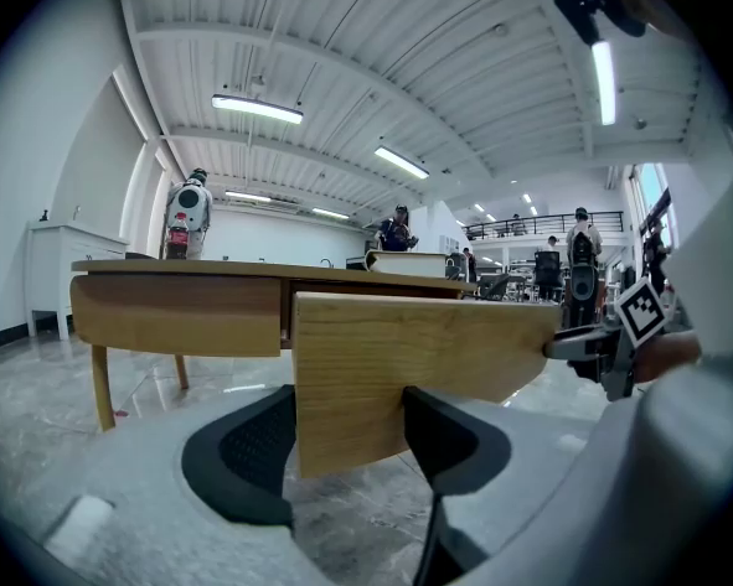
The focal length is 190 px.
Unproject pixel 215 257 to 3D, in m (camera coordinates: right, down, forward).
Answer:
(-4.250, -1.052, 4.350)

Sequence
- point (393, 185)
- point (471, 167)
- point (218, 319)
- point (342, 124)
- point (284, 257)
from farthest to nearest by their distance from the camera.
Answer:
1. point (284, 257)
2. point (393, 185)
3. point (471, 167)
4. point (342, 124)
5. point (218, 319)

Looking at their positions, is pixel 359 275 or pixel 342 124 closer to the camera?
pixel 359 275

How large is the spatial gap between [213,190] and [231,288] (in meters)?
6.00

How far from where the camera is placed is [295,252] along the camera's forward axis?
220.69 inches

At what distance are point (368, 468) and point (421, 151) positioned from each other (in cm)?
410.0

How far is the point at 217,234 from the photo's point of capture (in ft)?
14.23

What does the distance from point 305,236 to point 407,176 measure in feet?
11.68

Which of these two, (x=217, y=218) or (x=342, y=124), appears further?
(x=217, y=218)

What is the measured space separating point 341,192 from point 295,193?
1.26 m

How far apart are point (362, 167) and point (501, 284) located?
355.2 centimetres

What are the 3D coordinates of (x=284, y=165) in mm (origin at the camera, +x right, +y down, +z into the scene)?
(-1757, -2825, 3452)

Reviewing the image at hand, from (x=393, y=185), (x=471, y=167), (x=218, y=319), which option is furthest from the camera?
(x=393, y=185)

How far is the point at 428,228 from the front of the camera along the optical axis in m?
4.67

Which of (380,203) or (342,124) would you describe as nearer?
(342,124)

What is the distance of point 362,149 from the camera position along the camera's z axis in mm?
3009

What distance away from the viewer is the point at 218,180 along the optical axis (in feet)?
11.16

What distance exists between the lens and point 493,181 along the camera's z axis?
10.377 ft

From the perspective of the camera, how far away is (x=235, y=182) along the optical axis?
3.64 m

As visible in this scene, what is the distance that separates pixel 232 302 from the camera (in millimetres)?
217

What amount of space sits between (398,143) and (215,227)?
201.97 inches

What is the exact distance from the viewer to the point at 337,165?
3.31 m

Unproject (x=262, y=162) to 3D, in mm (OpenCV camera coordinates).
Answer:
(-2202, -2837, 3245)
